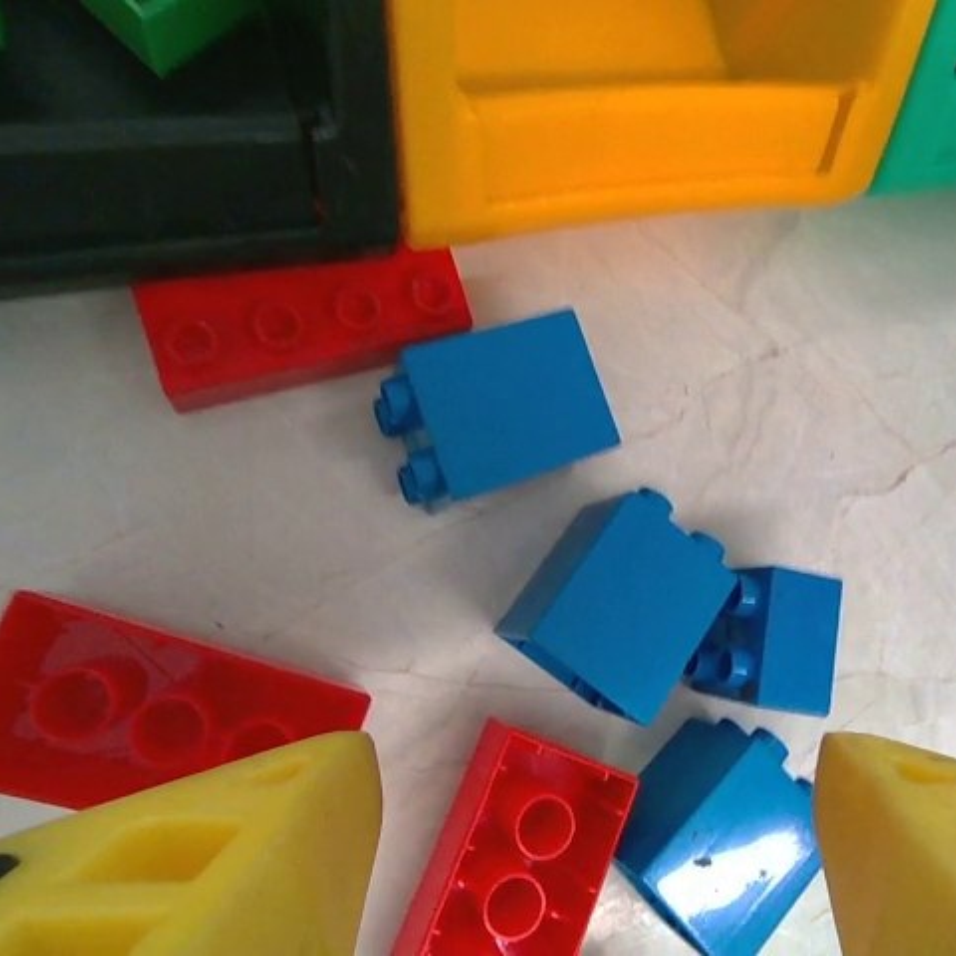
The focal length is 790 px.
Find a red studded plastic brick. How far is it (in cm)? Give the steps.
Position in the image: (526, 845)
Edges: (440, 835), (595, 898)
Apparent size = sqrt((595 - 440)^2 + (898 - 835)^2) = 167 px
Real size: about 3.5 cm
Distance from the camera = focal length * real size / apparent size = 790 * 3.5 / 167 = 16.6 cm
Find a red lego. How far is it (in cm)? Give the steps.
Position in the image: (234, 337)
Edges: (151, 350), (459, 278)
Apparent size = sqrt((459 - 151)^2 + (350 - 278)^2) = 316 px
Real size: about 6.3 cm
Distance from the camera = focal length * real size / apparent size = 790 * 6.3 / 316 = 15.8 cm
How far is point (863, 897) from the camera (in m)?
0.08
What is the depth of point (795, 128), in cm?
18.0
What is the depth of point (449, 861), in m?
0.15
